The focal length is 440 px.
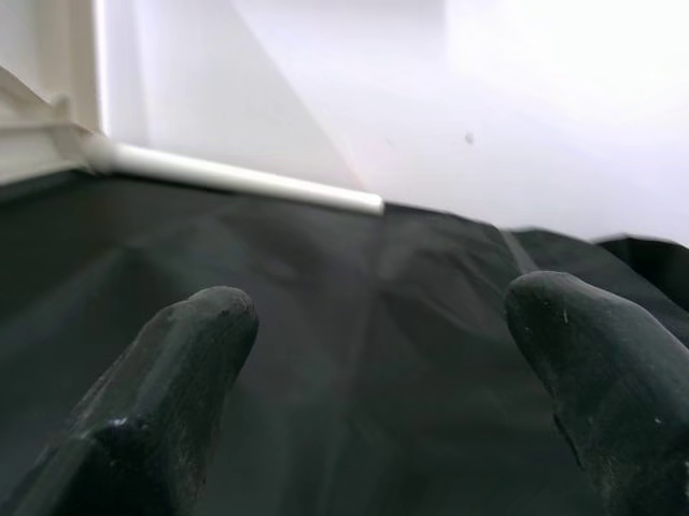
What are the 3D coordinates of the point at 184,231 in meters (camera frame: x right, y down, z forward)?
(-0.141, -0.019, 0.383)

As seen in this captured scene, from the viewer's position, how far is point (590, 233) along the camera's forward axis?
21.87 inches

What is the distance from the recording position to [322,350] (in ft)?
0.793

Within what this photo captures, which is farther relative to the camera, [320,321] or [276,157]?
[276,157]

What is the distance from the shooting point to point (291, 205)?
1.713ft

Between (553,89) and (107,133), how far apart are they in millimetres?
568

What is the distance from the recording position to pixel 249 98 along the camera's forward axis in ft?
1.902

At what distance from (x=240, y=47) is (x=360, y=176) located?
0.226 m

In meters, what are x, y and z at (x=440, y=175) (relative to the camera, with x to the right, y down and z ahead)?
(0.127, -0.102, 0.571)

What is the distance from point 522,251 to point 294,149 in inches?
12.55

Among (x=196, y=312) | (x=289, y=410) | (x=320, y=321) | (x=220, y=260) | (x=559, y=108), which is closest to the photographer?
(x=196, y=312)

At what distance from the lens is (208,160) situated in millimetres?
609

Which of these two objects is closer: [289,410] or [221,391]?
[221,391]

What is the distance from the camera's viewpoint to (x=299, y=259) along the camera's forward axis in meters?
0.359

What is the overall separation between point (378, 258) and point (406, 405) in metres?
0.192

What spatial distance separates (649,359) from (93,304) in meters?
0.265

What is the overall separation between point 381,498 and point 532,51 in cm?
53.0

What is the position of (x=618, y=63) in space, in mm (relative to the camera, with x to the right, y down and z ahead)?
(320, -221, 506)

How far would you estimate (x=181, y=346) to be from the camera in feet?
0.227

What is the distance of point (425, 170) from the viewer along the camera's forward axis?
0.572 metres

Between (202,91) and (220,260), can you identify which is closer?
(220,260)

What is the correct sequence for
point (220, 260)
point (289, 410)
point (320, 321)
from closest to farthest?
point (289, 410) → point (320, 321) → point (220, 260)

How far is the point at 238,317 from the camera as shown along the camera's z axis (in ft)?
0.286
